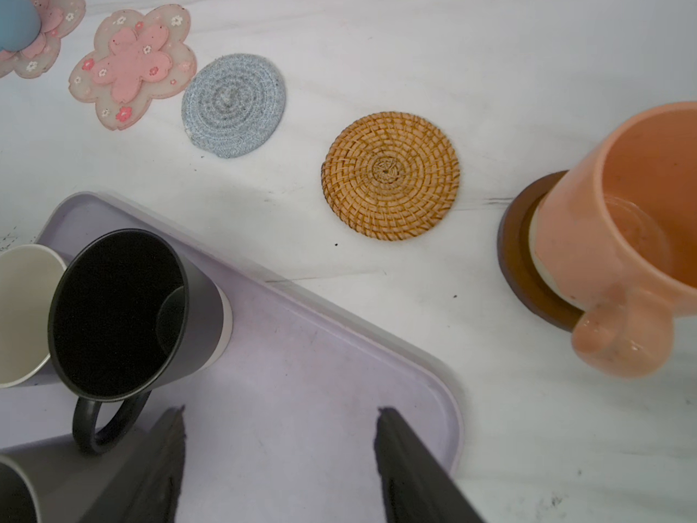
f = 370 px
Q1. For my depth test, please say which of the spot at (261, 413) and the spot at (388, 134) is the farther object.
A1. the spot at (388, 134)

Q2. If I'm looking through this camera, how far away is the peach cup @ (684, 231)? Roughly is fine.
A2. 0.26m

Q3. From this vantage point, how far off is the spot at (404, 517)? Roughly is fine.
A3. 0.09m

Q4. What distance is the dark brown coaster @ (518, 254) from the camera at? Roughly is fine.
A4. 0.28m

